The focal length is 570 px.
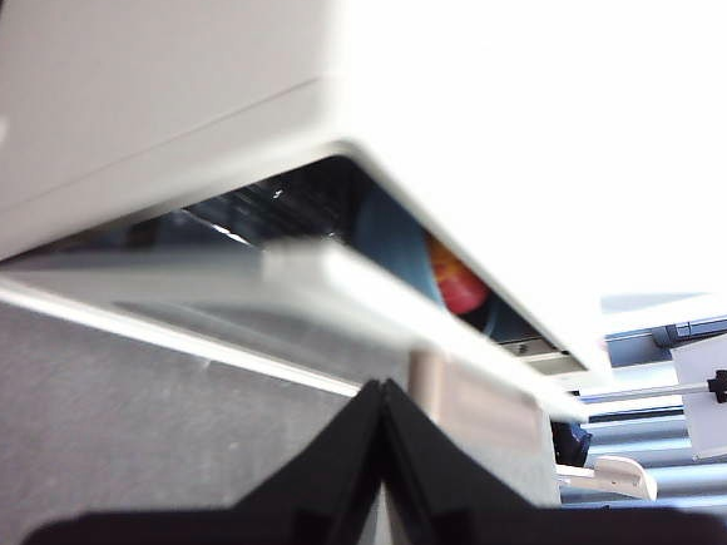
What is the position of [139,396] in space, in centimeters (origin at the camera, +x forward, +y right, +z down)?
(30.6, -11.9, 6.6)

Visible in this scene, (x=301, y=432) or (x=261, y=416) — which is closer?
(x=261, y=416)

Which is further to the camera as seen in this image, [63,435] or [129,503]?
[129,503]

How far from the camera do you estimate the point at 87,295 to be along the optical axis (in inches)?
9.93

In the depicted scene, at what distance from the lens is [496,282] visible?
214 millimetres

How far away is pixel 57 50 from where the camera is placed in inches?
7.52

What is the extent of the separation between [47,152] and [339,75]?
105mm

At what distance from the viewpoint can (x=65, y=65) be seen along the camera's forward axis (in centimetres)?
18.6

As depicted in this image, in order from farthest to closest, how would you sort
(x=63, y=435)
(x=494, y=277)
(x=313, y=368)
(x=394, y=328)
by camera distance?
(x=313, y=368), (x=63, y=435), (x=394, y=328), (x=494, y=277)

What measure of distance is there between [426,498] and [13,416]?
23.5 centimetres

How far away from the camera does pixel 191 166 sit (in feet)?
0.497

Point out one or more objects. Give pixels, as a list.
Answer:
- apple (456,283)
- blue bowl (391,237)
- beige handle (476,401)

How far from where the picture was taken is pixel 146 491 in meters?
0.297

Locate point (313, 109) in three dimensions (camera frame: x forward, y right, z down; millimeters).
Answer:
(135, -12, -38)

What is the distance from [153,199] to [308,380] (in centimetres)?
25.0

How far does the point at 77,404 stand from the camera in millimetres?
276

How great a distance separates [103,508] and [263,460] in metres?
0.118

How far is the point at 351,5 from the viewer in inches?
5.51
